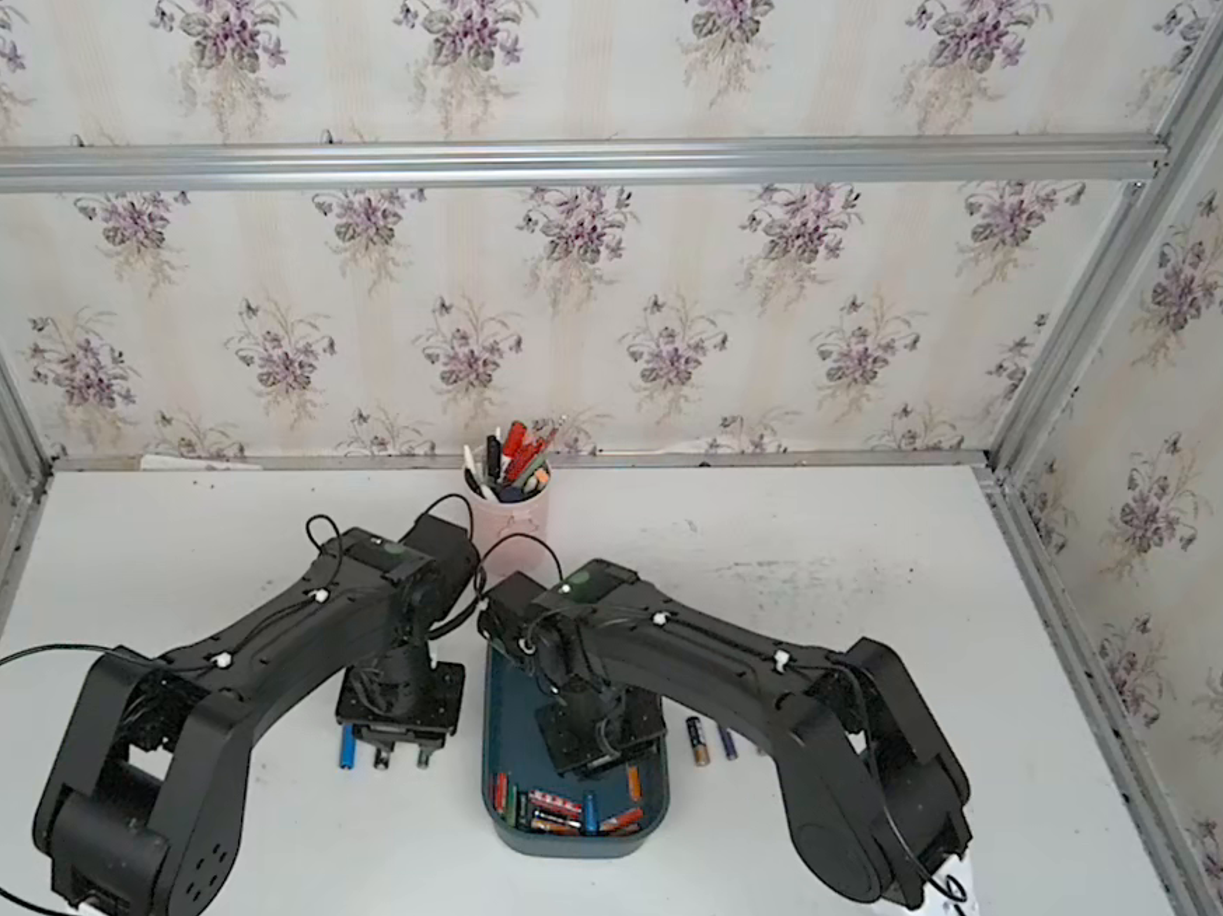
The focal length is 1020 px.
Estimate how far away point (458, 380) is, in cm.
119.0
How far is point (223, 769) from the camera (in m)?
0.52
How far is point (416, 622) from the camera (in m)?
0.72
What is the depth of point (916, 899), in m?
0.59
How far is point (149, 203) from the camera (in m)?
1.02
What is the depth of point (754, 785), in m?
0.96
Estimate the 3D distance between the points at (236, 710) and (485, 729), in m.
0.42
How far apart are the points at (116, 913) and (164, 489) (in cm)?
75.3
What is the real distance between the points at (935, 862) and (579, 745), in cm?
33.1
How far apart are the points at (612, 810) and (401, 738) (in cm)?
21.9
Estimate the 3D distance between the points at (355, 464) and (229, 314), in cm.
24.0
